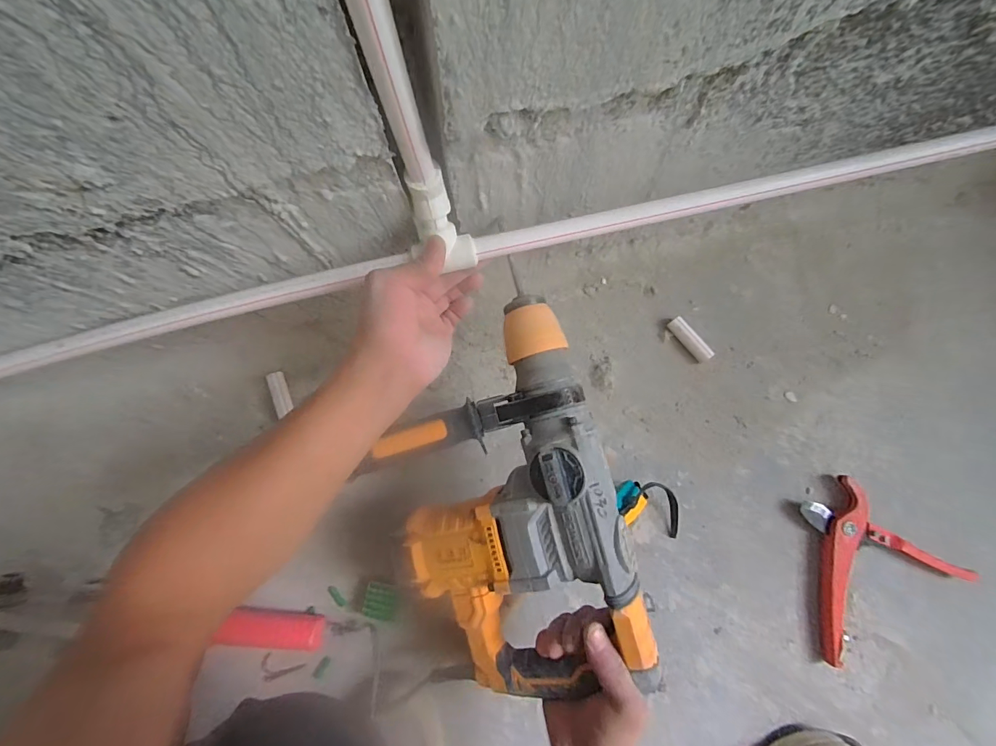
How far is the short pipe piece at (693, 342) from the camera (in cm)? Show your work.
Edges: (671, 319), (708, 360)
Physical size ≈ 7.2 cm
Apparent size = √((708 - 671)² + (360 - 319)²) = 55 px
Focal length ≈ 440 px
Distance = focal length · physical size / apparent size = 440 · 7.2 / 55 = 57.6 cm
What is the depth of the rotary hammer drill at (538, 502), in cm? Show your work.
Edges: (518, 293), (655, 689)
Physical size ≈ 39.5 cm
Apparent size = √((655 - 518)² + (689 - 293)²) = 419 px
Distance = focal length · physical size / apparent size = 440 · 39.5 / 419 = 41.5 cm
